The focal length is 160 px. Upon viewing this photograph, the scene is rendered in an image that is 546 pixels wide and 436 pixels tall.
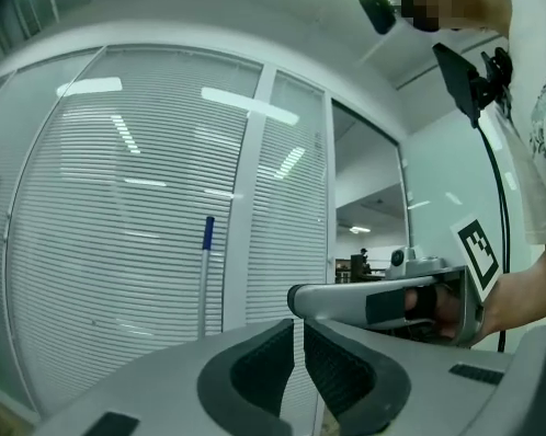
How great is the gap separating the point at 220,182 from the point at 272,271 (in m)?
0.44

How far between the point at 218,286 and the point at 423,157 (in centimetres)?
181.2

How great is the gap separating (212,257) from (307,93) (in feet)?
3.95

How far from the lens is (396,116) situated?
4.659ft

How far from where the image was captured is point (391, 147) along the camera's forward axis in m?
1.40

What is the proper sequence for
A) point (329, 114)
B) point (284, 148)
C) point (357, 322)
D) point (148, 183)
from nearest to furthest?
point (357, 322) → point (148, 183) → point (284, 148) → point (329, 114)

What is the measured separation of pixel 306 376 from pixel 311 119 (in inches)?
57.94

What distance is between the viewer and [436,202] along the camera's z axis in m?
0.95

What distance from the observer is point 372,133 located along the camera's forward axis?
1327mm

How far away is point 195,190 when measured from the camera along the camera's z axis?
671 mm

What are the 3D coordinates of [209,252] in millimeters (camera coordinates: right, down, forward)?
(-251, 132, 634)

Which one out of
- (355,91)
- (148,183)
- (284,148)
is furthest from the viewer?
(355,91)

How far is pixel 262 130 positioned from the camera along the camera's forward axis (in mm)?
824

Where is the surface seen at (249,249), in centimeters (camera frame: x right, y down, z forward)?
(-9.9, 12.8, 67.5)

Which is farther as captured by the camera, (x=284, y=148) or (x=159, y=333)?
(x=284, y=148)

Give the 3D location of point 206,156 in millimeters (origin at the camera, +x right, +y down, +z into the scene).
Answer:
(-298, -278, 716)

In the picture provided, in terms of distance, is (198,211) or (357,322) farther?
(198,211)

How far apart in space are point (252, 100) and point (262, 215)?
2.223 ft

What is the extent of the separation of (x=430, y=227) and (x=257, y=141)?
1.42 m

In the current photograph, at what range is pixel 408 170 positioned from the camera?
4.072 ft

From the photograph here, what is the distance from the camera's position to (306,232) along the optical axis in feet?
2.57

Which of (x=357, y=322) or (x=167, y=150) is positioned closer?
(x=357, y=322)

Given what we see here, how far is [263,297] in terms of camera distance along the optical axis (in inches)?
25.48
